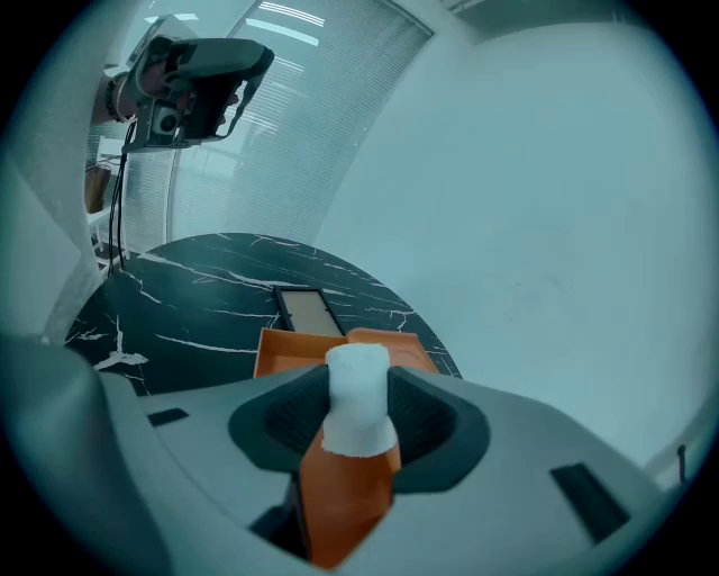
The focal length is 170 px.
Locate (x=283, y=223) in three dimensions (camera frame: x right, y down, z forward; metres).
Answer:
(-0.543, -0.446, 1.098)

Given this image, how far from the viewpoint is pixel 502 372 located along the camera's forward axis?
1.152ft

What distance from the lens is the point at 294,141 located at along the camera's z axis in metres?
0.794

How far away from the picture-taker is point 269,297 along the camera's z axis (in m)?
0.330

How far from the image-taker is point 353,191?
1004mm

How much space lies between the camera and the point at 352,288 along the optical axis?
54.7 centimetres

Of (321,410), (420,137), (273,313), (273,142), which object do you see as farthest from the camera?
(273,142)

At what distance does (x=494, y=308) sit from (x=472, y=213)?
34.0 cm

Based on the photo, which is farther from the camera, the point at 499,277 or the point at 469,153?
the point at 469,153

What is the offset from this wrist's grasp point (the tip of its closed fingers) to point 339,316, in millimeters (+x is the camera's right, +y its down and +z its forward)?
(-42, 19, 291)

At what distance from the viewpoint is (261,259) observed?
16.49 inches

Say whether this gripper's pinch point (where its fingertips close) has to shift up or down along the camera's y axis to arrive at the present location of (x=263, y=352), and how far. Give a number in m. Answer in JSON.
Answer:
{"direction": "down", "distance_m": 0.041}

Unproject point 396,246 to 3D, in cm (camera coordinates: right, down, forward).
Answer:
(16.4, -18.3, 76.2)

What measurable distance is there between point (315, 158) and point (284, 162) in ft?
0.624

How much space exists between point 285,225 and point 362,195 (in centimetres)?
57.8

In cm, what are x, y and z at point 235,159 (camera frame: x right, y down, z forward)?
(-75.8, -77.0, 74.1)

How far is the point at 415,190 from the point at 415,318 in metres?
0.576

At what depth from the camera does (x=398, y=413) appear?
0.079m

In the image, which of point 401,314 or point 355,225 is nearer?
point 401,314

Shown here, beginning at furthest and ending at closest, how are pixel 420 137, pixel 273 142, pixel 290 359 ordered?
pixel 273 142, pixel 420 137, pixel 290 359

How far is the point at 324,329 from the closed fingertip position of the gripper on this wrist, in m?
0.236

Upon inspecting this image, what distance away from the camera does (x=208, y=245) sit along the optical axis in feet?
1.118

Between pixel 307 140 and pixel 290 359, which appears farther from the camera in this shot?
pixel 307 140

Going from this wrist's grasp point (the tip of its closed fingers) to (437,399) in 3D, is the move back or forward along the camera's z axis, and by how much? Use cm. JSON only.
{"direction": "back", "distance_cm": 5.1}

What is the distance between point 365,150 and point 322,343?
118.2 centimetres

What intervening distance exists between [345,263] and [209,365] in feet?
1.874

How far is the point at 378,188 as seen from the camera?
86.5cm
